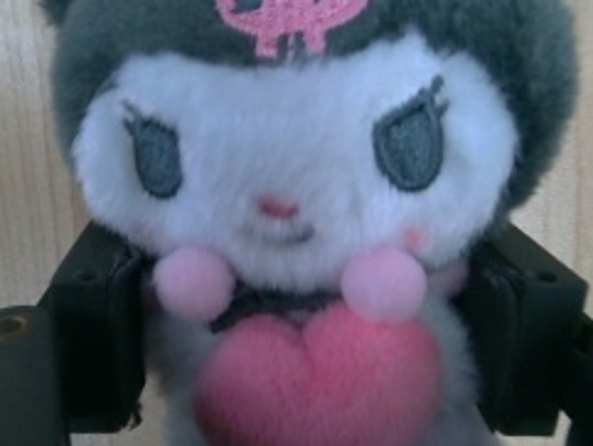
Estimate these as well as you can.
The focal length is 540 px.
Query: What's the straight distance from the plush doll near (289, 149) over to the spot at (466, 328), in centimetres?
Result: Roughly 4.1 cm in a straight line.
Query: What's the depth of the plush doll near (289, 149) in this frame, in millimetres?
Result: The depth is 66 mm.
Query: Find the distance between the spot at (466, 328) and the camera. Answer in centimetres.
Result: Somewhere near 8.5 cm.
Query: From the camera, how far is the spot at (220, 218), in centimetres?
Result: The camera is 7.0 cm from the spot at (220, 218).
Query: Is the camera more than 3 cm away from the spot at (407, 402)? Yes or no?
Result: yes
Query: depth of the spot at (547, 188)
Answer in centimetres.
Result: Looks like 11.7 cm.
